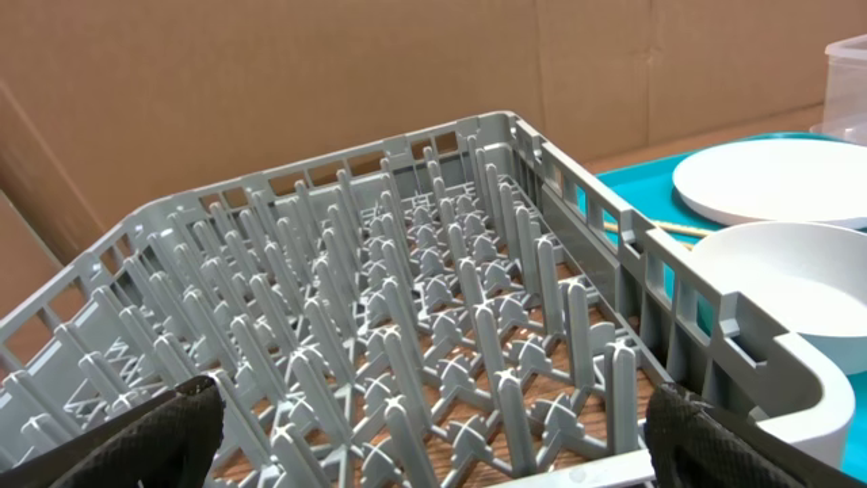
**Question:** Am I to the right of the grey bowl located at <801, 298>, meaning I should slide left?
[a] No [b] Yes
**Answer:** [a] No

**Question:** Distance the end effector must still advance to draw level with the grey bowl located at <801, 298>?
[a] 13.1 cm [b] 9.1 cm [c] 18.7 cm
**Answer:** [c] 18.7 cm

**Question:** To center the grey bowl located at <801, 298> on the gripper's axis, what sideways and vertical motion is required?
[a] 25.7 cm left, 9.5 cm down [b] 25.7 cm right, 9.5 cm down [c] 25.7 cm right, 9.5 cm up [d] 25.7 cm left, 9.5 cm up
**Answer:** [b] 25.7 cm right, 9.5 cm down

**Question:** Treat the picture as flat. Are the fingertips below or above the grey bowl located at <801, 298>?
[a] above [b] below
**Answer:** [b] below

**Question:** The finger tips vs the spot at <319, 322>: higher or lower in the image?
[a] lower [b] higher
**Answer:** [a] lower

